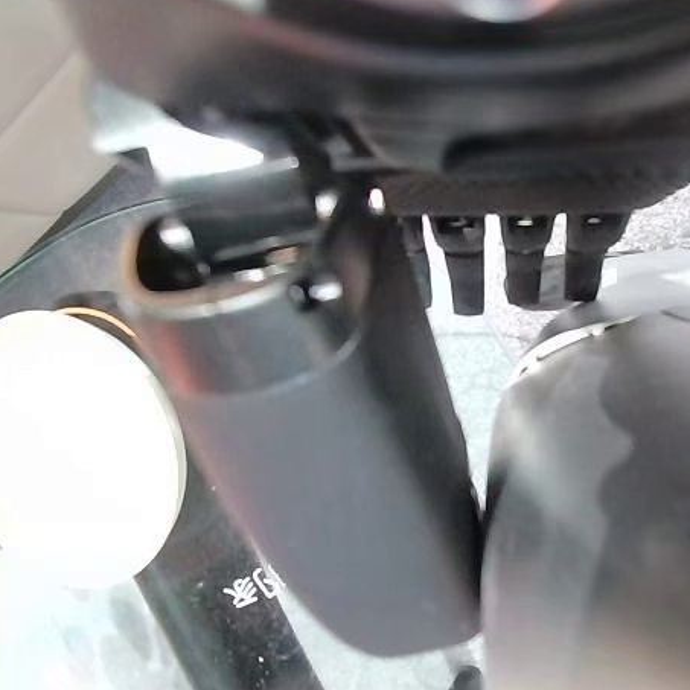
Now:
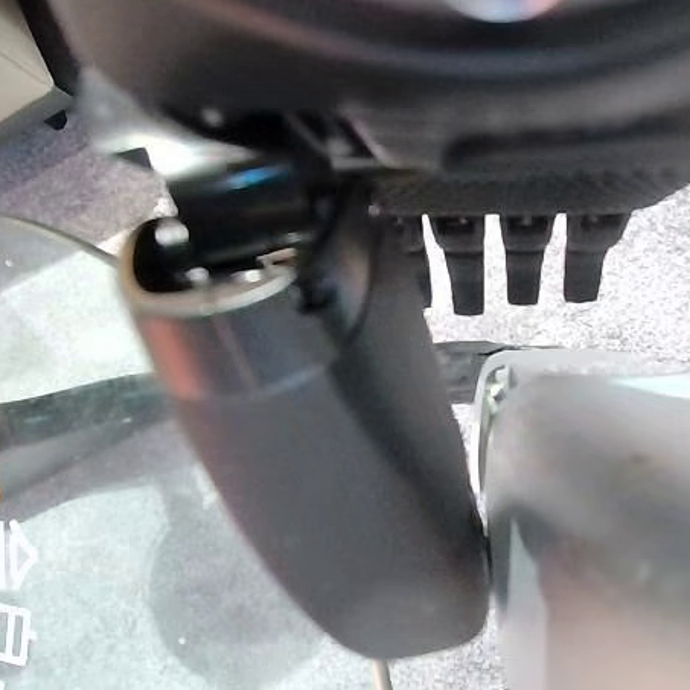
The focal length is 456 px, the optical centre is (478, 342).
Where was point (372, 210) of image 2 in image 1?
on the gripper
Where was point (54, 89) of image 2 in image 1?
hidden
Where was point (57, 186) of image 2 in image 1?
hidden
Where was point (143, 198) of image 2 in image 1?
hidden
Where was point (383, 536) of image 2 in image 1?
moved
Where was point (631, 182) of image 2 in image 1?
on the gripper
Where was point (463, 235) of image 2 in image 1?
on the gripper
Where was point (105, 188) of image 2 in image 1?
hidden
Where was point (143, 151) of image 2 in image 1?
on the gripper
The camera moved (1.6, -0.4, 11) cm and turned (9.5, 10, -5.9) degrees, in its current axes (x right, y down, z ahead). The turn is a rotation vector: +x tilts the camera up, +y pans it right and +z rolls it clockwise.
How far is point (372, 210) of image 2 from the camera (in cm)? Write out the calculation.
In image 1: it moves with the camera, so can't triangulate
Depth by eye ≈ 6.1 cm
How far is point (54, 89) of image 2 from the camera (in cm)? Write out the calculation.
In image 1: hidden, so can't triangulate
Depth by eye ≈ 49.8 cm
